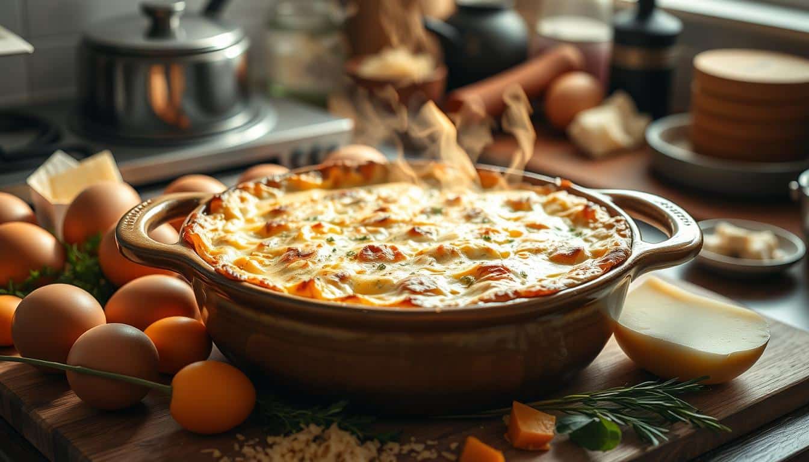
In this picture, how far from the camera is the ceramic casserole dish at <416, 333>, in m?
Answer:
Close to 0.737 m.
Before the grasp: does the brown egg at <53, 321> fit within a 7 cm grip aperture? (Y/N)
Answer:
Y.
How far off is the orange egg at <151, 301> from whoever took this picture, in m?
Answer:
About 0.846 m from the camera.
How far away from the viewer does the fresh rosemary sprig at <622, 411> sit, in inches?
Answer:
31.3 in.
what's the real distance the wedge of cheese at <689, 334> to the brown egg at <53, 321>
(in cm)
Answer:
Best guess: 39.0 cm.
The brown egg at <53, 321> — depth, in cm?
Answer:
Close to 80.8 cm.
